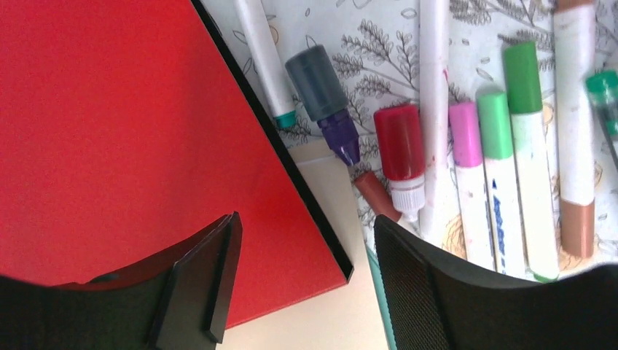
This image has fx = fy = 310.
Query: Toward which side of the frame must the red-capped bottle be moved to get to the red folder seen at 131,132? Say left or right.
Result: left
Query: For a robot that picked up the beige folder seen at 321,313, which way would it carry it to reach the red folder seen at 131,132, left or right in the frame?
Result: left
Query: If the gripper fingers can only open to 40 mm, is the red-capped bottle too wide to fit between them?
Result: no
